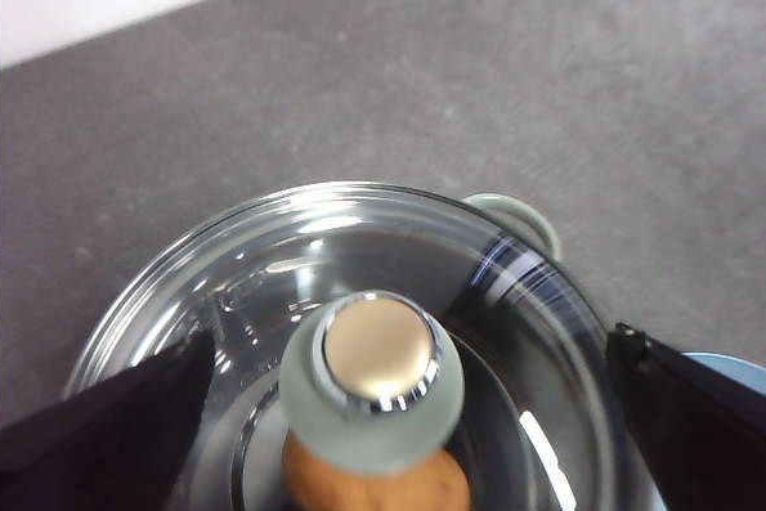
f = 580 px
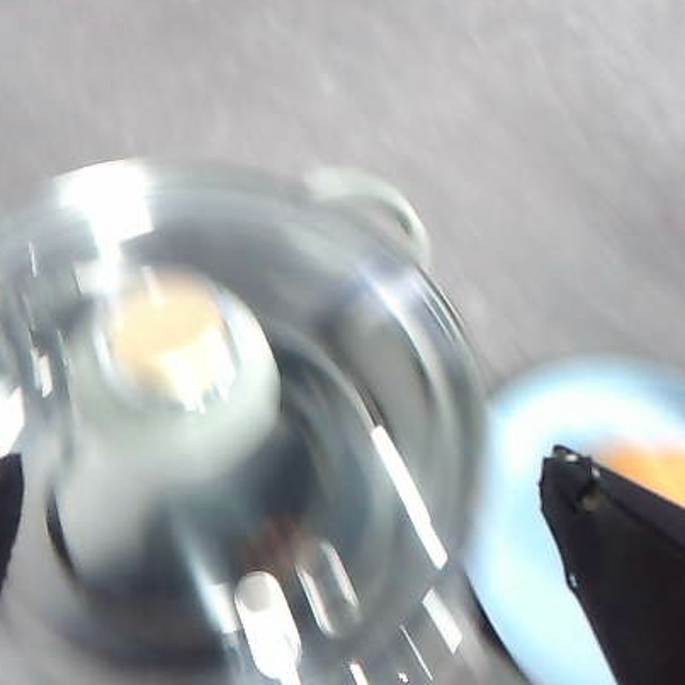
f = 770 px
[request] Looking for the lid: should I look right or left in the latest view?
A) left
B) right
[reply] A) left
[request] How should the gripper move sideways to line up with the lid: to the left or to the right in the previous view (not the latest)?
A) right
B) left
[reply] A) right
